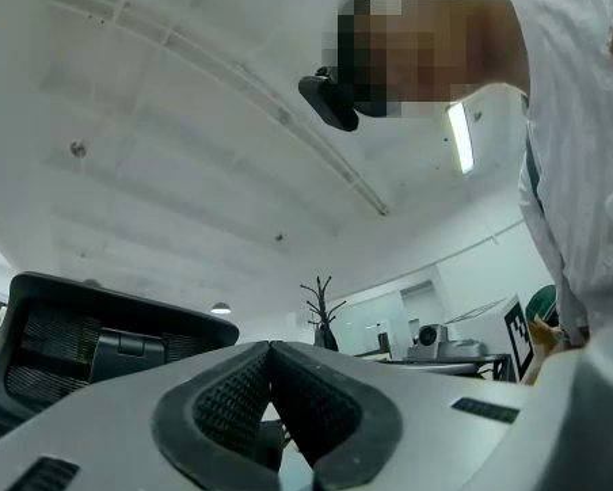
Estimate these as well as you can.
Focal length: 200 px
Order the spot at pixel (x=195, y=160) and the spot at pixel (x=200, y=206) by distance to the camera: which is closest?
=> the spot at pixel (x=195, y=160)
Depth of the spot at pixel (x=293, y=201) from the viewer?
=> approx. 14.1 feet
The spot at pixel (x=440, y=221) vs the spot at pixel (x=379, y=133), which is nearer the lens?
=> the spot at pixel (x=379, y=133)
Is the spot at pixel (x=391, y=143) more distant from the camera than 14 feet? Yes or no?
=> no
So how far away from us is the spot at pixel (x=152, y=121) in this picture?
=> approx. 7.0 feet
